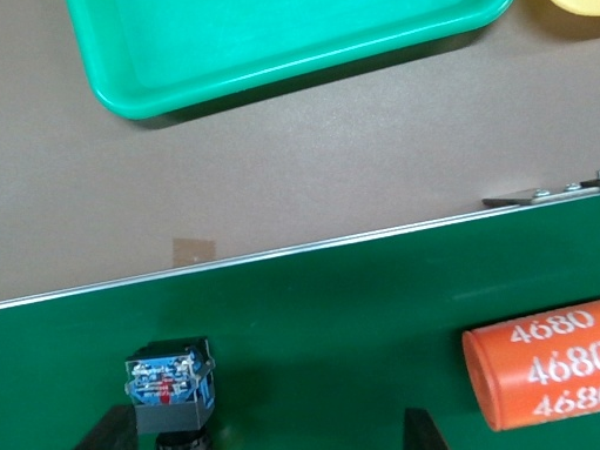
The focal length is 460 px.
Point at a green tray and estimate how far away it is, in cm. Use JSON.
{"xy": [173, 40], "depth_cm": 28.5}
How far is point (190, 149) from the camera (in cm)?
29.5
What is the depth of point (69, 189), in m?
0.31
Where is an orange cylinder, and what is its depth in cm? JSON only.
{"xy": [592, 357], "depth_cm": 19.1}
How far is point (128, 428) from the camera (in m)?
0.14
